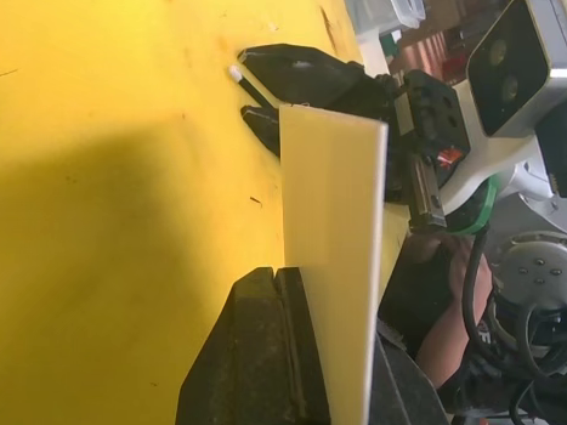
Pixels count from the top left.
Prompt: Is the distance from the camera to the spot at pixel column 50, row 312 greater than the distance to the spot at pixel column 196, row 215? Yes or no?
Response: No

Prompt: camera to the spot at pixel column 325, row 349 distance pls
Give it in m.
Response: 0.062 metres

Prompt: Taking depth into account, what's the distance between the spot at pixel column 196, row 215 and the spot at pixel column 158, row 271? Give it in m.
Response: 0.028 metres

